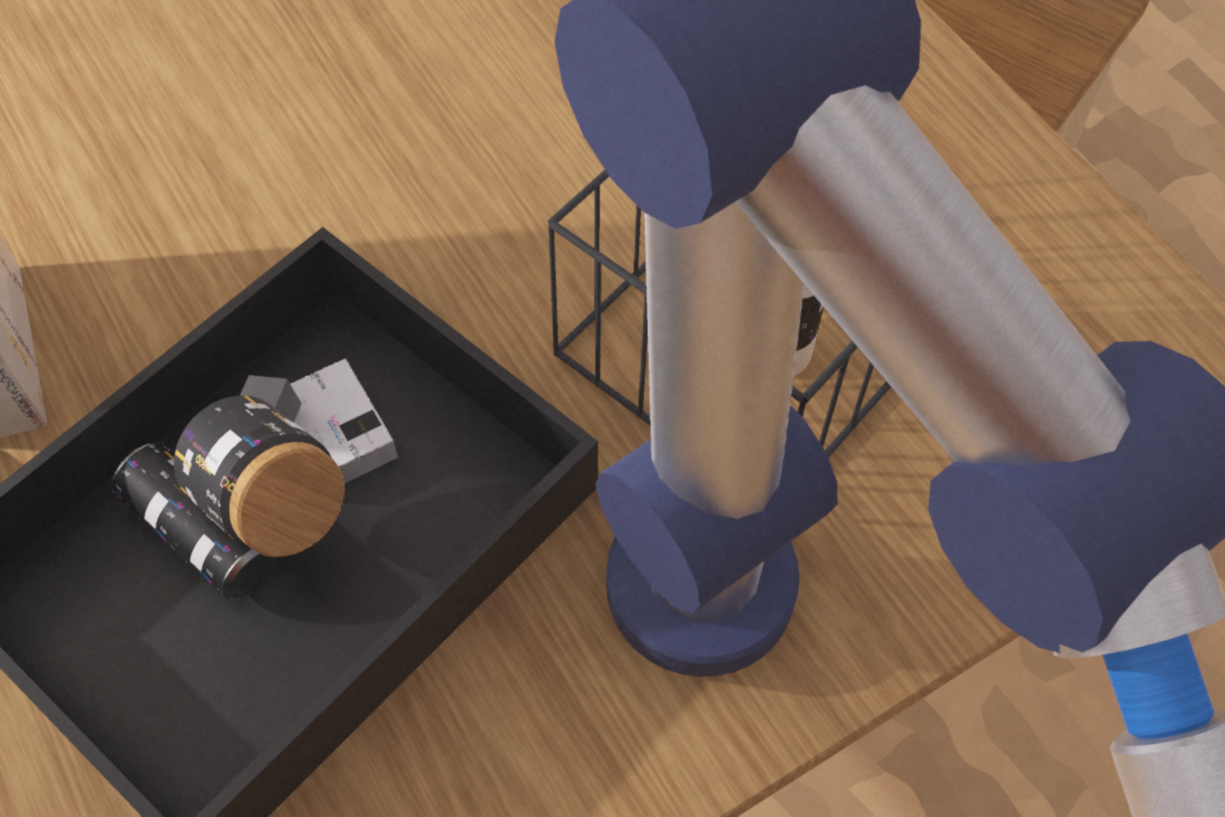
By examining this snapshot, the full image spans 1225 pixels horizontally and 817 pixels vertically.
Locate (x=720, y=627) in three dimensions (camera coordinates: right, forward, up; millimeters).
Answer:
(78, 1005, -158)

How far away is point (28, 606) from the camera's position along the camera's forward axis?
3.413ft

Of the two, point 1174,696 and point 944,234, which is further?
point 1174,696

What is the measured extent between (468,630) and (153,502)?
25.1 cm

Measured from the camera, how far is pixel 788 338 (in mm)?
741

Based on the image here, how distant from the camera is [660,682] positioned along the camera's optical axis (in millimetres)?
1020

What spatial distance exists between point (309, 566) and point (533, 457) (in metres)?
0.19

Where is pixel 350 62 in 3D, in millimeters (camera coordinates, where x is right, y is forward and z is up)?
(-249, 1328, 329)

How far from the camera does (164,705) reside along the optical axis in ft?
3.29

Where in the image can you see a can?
(187, 523)

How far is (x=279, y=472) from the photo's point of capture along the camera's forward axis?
3.080 ft

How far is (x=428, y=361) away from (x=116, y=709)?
35.8 cm

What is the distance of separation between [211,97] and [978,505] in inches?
35.73

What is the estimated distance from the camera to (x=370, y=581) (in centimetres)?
105.4

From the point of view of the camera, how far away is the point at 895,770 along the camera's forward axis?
6.285 feet

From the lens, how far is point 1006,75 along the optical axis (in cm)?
195.3

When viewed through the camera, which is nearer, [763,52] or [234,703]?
[763,52]

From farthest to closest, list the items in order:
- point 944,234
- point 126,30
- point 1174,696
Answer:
point 126,30
point 1174,696
point 944,234
